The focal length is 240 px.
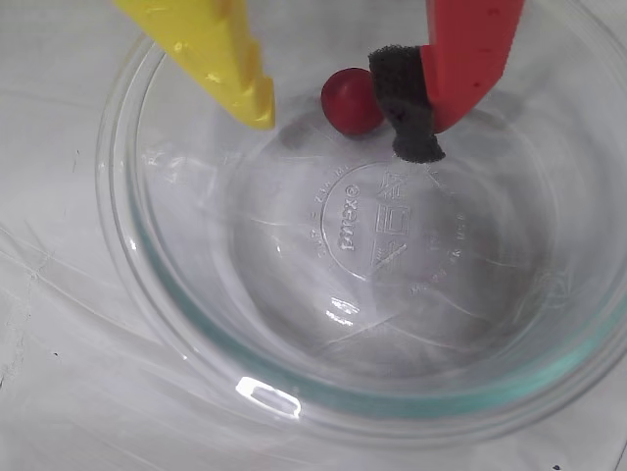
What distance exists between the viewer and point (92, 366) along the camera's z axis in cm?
11.8

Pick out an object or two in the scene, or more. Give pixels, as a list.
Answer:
- red pill (352, 98)
- glass dish (128, 246)

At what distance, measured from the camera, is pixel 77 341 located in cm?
12.0

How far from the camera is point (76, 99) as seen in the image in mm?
128
